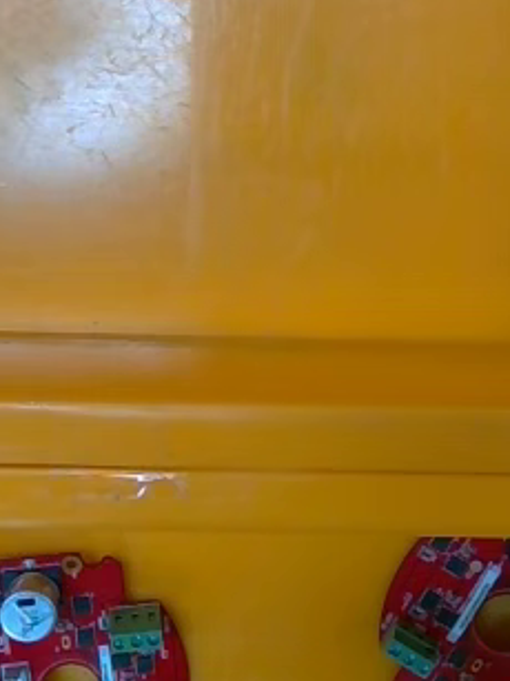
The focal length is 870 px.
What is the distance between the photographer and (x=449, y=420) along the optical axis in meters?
0.19

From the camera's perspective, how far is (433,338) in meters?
0.25

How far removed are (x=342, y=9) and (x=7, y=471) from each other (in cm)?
14.7

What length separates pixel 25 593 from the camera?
0.792ft

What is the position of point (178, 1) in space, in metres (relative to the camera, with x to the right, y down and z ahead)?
(-0.020, -0.087, 0.240)

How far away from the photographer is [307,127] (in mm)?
245

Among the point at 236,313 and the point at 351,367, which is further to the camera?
the point at 236,313

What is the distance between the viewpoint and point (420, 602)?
0.852 feet

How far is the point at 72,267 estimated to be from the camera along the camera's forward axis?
0.824ft

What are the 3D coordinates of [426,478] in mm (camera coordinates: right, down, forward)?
(38, 31, 192)

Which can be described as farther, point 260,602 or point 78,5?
point 260,602

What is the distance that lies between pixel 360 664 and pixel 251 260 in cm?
13.1

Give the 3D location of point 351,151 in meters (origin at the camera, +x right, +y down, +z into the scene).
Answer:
(0.026, -0.051, 0.245)

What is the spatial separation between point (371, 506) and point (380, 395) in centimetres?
2.5

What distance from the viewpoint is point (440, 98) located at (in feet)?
0.80

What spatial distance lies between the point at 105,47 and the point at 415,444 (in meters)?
0.14

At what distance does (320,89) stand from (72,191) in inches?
2.87

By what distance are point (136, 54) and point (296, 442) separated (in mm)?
117

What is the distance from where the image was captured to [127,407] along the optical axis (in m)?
0.19

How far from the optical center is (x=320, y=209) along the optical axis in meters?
0.25

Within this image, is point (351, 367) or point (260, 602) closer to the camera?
point (351, 367)
